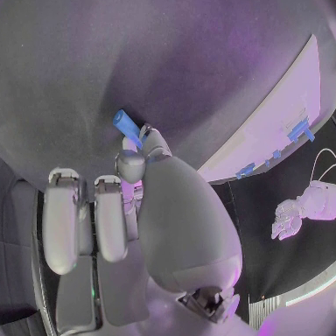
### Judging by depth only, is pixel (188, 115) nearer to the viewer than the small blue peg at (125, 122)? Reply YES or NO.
NO

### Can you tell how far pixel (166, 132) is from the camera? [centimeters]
14.8 centimeters

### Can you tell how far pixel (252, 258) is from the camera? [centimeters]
79.6 centimeters

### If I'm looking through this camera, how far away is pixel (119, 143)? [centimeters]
13.8 centimeters

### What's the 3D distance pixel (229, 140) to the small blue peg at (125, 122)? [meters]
0.183 meters

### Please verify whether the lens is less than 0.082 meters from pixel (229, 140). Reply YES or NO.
NO

